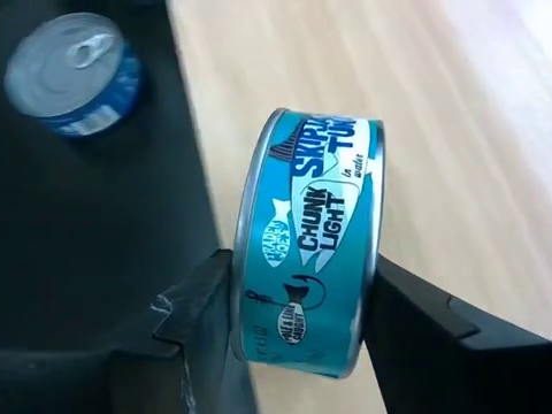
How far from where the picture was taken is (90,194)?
0.246 metres

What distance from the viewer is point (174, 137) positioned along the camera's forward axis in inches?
9.83

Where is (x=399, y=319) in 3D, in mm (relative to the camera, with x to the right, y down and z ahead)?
(25, 23, 77)

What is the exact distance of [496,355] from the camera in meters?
0.052

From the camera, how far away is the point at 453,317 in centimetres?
6.7

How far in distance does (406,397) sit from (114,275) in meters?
0.194

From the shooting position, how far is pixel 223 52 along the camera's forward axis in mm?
208

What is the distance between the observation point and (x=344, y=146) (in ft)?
0.308

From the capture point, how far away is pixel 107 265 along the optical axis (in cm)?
22.8

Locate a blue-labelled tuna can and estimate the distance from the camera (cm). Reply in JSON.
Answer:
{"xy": [300, 240], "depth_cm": 8.6}

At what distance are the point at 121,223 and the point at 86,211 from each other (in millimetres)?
28

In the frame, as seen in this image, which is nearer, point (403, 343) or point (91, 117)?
point (403, 343)

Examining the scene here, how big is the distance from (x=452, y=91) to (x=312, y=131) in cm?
11.2

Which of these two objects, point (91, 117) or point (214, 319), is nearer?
point (214, 319)

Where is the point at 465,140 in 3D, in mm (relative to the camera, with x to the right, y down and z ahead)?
(84, -29, 169)

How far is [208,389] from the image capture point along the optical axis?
0.250 ft

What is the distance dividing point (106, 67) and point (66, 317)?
160 millimetres

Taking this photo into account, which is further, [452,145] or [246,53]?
[246,53]
